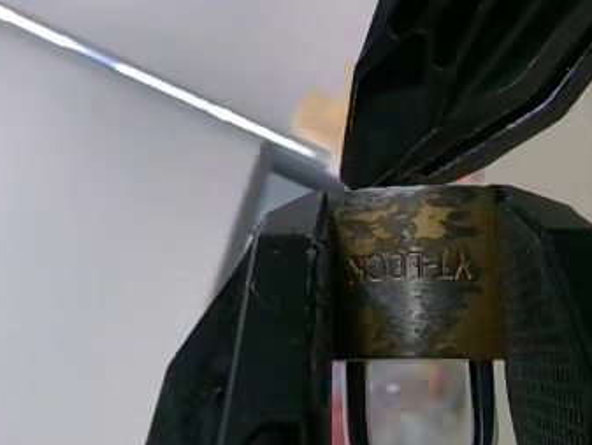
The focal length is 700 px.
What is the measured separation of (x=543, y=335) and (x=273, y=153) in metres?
0.915

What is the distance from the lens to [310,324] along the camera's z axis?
6.8 cm

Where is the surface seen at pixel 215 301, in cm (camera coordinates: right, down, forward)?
(-0.8, 0.8, 7.4)

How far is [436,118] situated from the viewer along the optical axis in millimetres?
98

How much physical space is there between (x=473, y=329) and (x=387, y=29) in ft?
0.148

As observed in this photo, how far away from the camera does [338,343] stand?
96 mm

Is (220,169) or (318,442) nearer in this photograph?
(318,442)

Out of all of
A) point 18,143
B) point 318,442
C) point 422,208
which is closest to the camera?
point 318,442

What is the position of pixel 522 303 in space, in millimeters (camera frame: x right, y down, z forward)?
(27, 10, 82)

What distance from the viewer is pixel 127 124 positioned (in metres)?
0.941

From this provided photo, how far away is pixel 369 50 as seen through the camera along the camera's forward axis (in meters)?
0.104

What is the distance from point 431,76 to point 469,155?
15mm

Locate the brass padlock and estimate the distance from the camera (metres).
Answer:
[415,271], 0.095 metres

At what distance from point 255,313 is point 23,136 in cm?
91.3

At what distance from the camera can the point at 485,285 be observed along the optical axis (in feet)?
0.308

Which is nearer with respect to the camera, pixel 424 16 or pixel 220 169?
pixel 424 16

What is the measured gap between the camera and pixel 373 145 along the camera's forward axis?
0.351 ft

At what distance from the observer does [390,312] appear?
9.5cm
